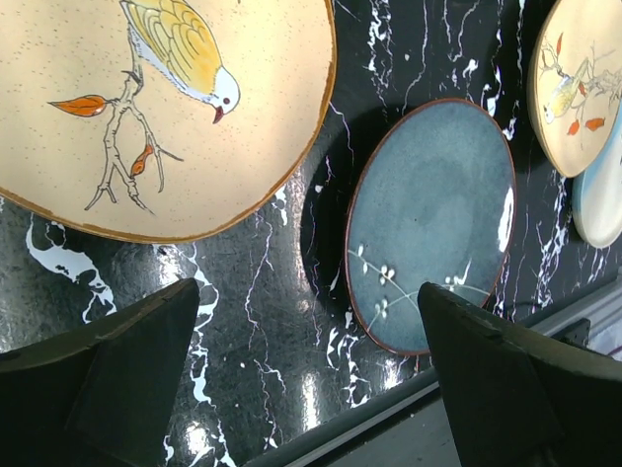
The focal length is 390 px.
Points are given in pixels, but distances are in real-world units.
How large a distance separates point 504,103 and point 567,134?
12.2 centimetres

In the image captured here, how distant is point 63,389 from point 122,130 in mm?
150

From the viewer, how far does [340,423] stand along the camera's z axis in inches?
13.09

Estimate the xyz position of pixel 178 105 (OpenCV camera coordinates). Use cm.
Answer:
(-6.9, -6.7, 20.0)

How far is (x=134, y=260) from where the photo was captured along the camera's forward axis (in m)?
0.21

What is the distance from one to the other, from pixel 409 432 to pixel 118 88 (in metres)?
0.39

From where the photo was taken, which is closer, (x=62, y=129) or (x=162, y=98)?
(x=62, y=129)

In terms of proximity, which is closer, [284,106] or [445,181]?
[284,106]

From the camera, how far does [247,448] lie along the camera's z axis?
0.28 meters

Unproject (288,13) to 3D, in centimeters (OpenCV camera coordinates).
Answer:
(-1.3, -12.5, 21.7)

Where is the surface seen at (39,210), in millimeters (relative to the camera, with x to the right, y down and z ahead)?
(-115, -10, 162)

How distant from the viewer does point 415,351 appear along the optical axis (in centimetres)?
32.5

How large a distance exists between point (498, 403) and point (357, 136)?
224 mm

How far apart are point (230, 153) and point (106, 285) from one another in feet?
0.32

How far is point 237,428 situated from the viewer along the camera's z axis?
27.2 cm

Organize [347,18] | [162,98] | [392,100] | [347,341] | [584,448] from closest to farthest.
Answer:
[584,448]
[162,98]
[347,18]
[392,100]
[347,341]

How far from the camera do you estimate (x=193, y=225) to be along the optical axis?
20.3 cm

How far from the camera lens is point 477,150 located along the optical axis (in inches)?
13.20

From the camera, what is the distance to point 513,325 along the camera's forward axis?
98mm

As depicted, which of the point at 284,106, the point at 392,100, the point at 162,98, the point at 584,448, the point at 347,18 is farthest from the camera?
the point at 392,100

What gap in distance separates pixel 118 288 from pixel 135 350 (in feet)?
0.43

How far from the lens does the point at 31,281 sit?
0.19m
